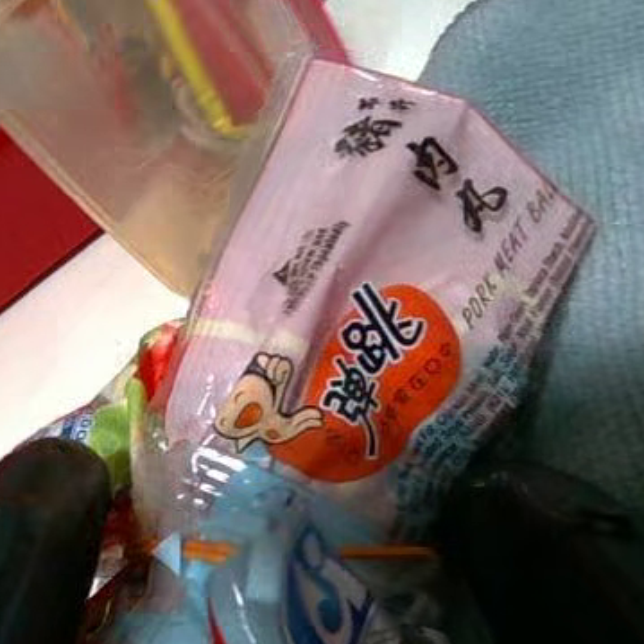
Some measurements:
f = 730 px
Query: Tell me the width of the snack bag @ (375, 304) in the real world.
Result: 4.4 cm
Query: Distance of the snack bag @ (375, 304) from the lens?
Result: 8.9 cm
